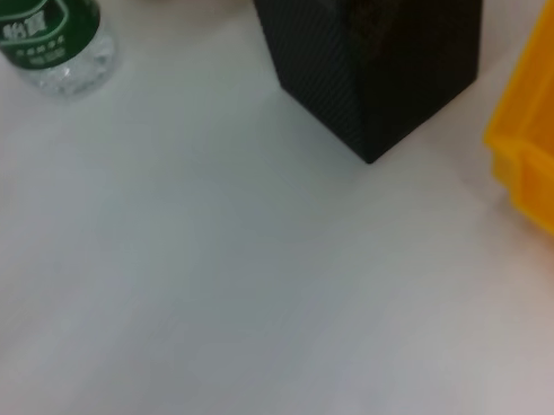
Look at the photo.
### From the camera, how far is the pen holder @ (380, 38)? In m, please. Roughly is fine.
0.26 m.

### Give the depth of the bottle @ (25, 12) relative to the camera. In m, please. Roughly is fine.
About 0.33 m from the camera.

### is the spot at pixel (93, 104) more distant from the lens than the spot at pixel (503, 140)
Yes

